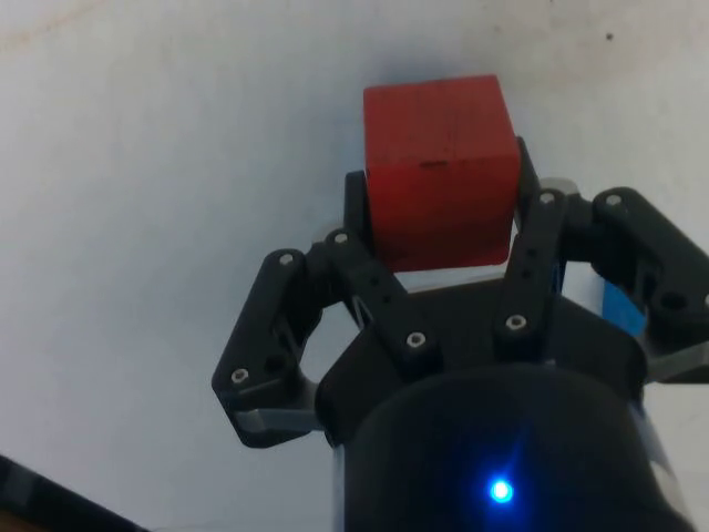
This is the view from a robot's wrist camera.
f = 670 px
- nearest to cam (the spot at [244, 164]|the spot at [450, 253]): the spot at [450, 253]
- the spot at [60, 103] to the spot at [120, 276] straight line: 12.1 cm
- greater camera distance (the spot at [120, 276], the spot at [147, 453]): the spot at [147, 453]
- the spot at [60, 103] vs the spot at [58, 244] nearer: the spot at [60, 103]
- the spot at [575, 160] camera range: 33.3 cm
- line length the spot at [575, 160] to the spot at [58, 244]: 28.6 cm
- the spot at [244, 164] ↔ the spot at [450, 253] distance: 16.3 cm
